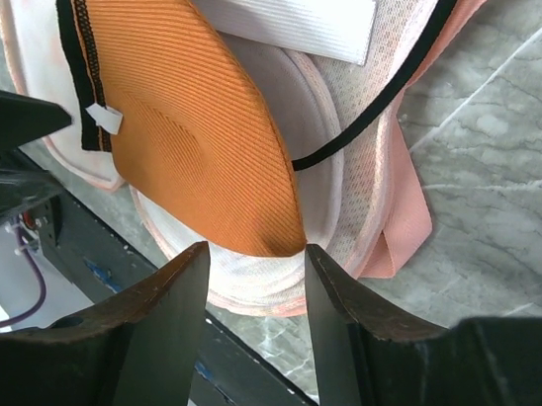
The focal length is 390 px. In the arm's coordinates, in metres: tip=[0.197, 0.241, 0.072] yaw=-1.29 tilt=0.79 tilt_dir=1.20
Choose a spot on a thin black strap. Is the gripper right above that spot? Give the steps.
Thin black strap: pixel (413, 62)
Going straight down, the gripper lands at: (273, 240)
Gap right in the image ≈ 0.036 m
Gap up in the image ≈ 0.068 m
Image right, in the arm's axes = (cos(yaw), sin(yaw)) = (cos(-1.29), sin(-1.29)) = (0.277, -0.961)
Image up, in the arm's axes = (-sin(yaw), cos(yaw)) = (0.961, 0.277)
Move = gap right * image right + gap up * image up = 0.036 * (0.277, -0.961) + 0.068 * (0.961, 0.277) = (0.075, -0.016) m
New position = tip + move = (0.197, 0.241) + (0.075, -0.016) = (0.272, 0.225) m
Length of the move = sqrt(0.075^2 + (-0.016)^2) = 0.077 m
Lined up (within 0.02 m)? 0.077 >= 0.02, so no
